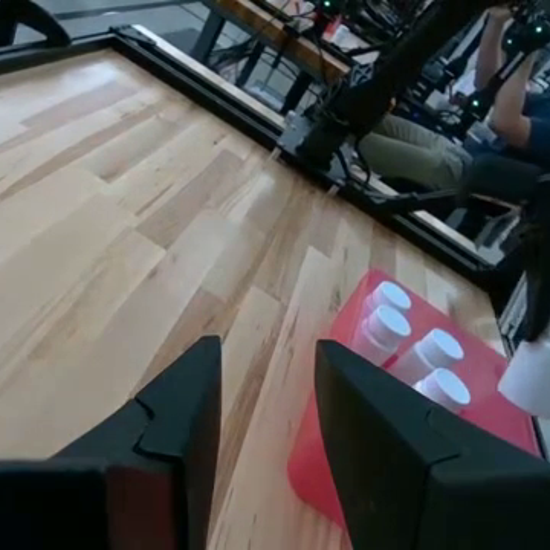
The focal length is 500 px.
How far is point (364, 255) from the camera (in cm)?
67.9
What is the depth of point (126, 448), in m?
0.061
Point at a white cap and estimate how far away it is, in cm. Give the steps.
Pixel: (437, 346)
Opposite edges: (426, 334), (454, 362)
Apparent span = sqrt((454 - 426)**2 + (362 - 334)**2) = 40 px
Physical span ~ 3.4 cm
Depth = focal length * physical span / apparent span = 500 * 3.4 / 40 = 42.5 cm
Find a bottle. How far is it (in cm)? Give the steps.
Pixel: (381, 335)
Opposite edges: (364, 321), (397, 348)
Apparent span = sqrt((397 - 364)**2 + (348 - 321)**2) = 43 px
Physical span ~ 3.7 cm
Depth = focal length * physical span / apparent span = 500 * 3.7 / 43 = 43.0 cm
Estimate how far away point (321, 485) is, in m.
0.333
